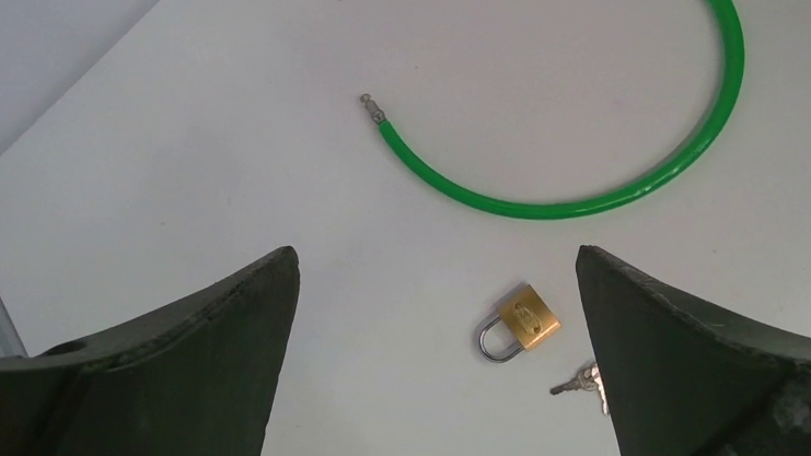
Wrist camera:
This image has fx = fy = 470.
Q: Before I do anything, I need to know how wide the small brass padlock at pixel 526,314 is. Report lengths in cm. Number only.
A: 3.5
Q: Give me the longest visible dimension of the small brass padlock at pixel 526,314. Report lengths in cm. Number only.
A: 5.8
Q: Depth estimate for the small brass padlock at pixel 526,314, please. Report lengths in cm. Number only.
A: 33.2
